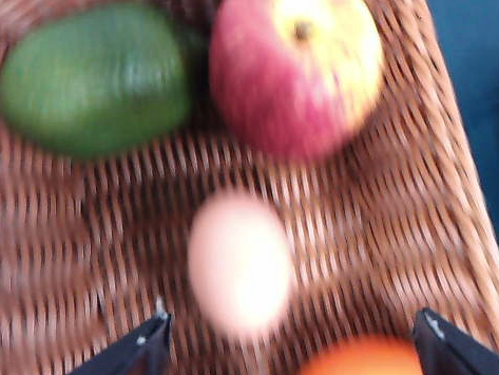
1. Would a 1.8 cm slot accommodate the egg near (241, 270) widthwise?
No.
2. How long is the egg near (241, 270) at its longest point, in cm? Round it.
6 cm.
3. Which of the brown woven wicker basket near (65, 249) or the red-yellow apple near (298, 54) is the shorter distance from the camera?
The red-yellow apple.
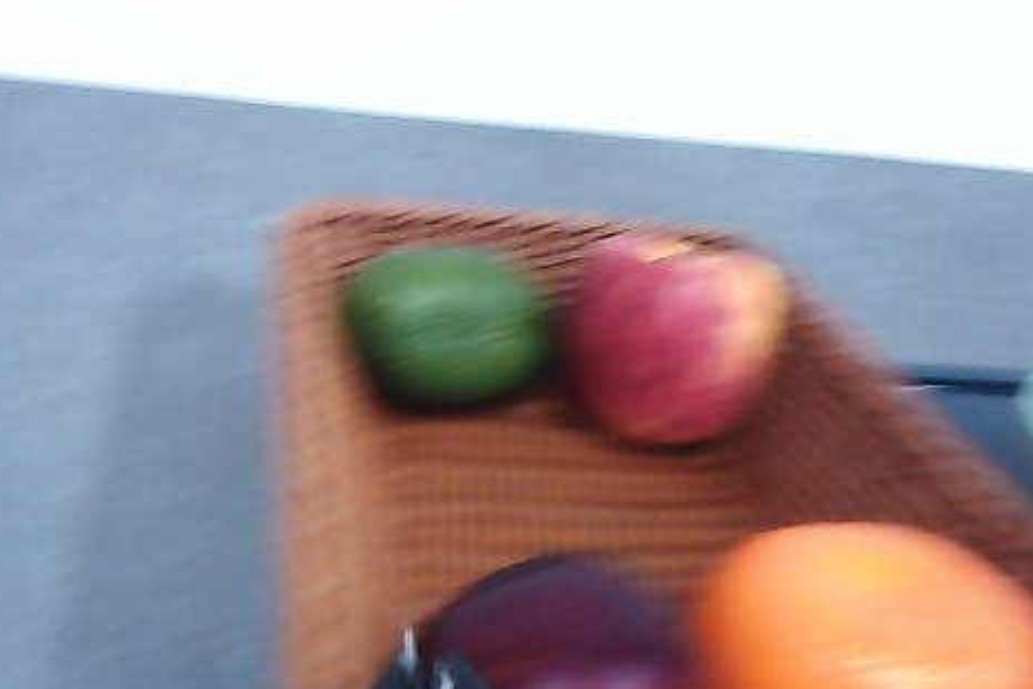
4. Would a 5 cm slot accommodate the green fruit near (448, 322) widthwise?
No.
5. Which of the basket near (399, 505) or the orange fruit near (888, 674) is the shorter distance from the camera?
The orange fruit.
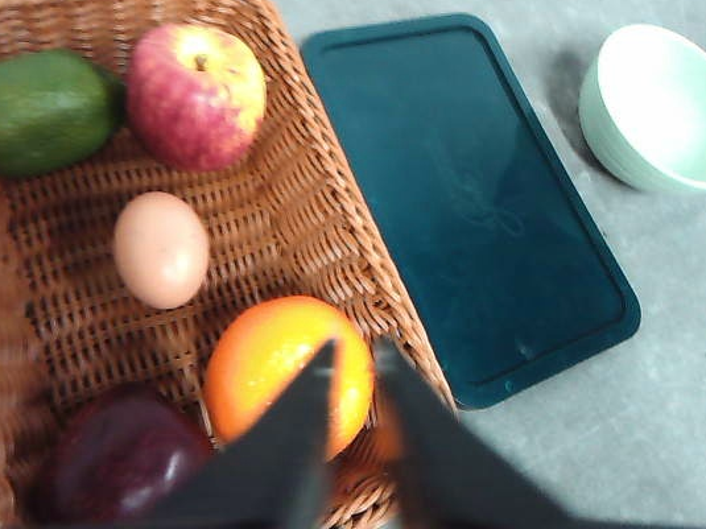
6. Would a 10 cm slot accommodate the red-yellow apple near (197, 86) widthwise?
Yes.
